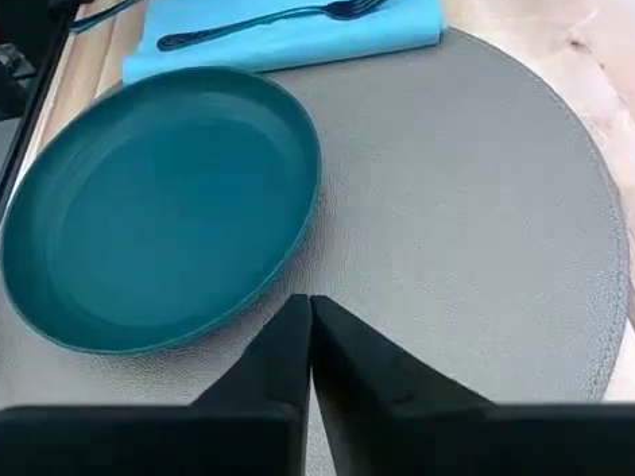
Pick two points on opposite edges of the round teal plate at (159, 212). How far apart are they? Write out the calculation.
Real size ≈ 19.4 cm
Opposite edges: (6, 289), (316, 134)
Apparent size = √((316 - 6)² + (289 - 134)²) = 347 px
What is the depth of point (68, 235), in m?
0.28
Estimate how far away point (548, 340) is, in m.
0.19
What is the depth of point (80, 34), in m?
0.43
